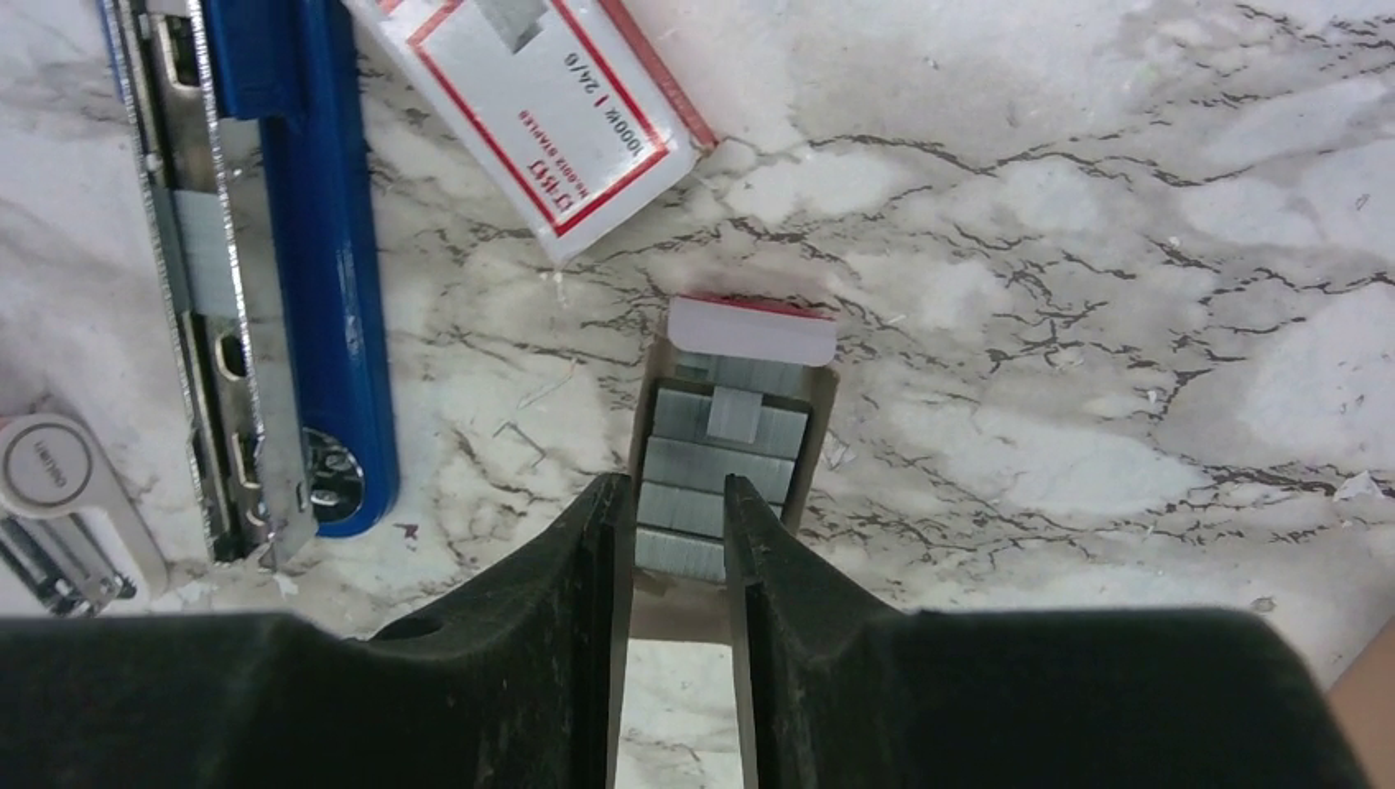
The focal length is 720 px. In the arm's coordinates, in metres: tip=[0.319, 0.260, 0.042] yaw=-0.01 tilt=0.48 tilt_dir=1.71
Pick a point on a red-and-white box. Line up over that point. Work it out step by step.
Red-and-white box: at (545, 81)
Spot straight below the gripper: (686, 448)
Offset right in the image ≈ -0.022 m
Offset up in the image ≈ 0.079 m
Image right, in the arm's axes = (cos(yaw), sin(yaw)) = (cos(-0.01), sin(-0.01)) = (1.000, -0.010)
Image up, in the arm's axes = (-sin(yaw), cos(yaw)) = (0.010, 1.000)
Move = offset right * image right + offset up * image up = -0.022 * (1.000, -0.010) + 0.079 * (0.010, 1.000) = (-0.021, 0.079) m
Goal = tip + move = (0.319, 0.260) + (-0.021, 0.079) = (0.298, 0.339) m
Length of the move = sqrt((-0.021)^2 + 0.079^2) = 0.082 m
Already lined up (within 0.02 m)? 0.082 >= 0.02, so no
